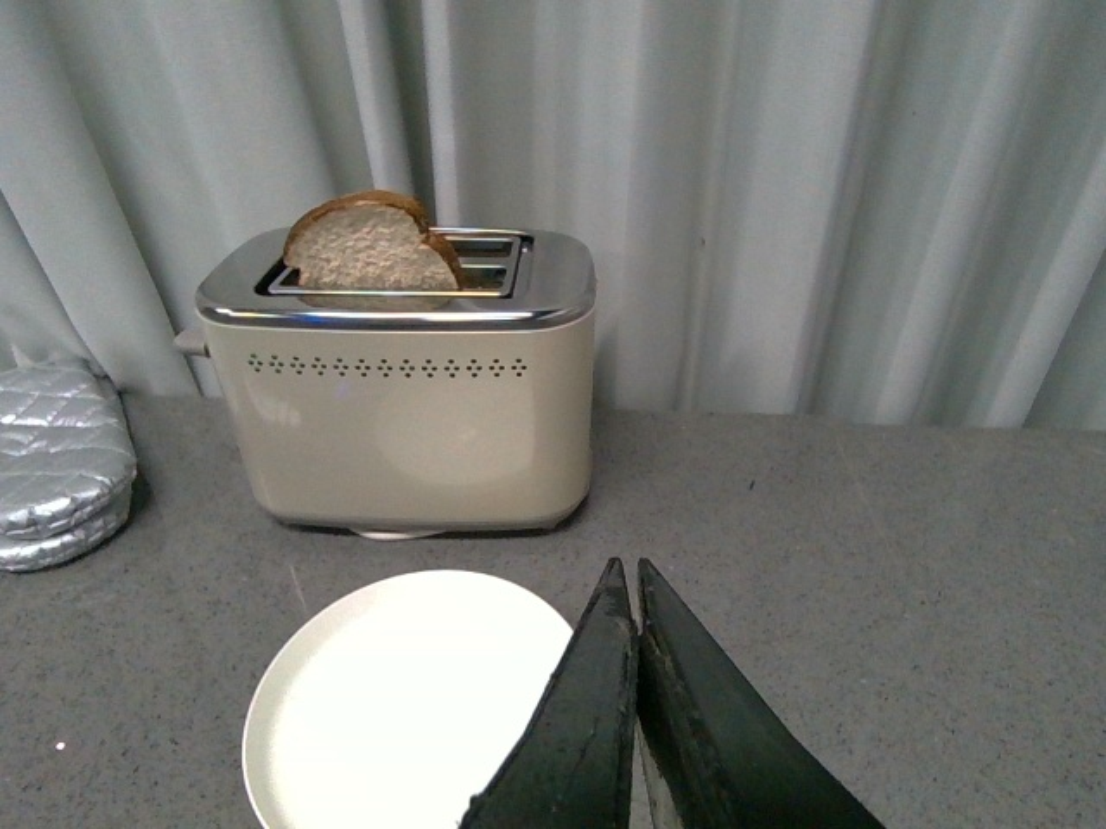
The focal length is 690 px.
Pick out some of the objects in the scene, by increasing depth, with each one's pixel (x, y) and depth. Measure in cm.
1. white plate: [394, 705]; 38.8 cm
2. bread slice: [381, 239]; 40.8 cm
3. beige toaster: [379, 413]; 43.8 cm
4. silver quilted oven mitt: [68, 460]; 51.3 cm

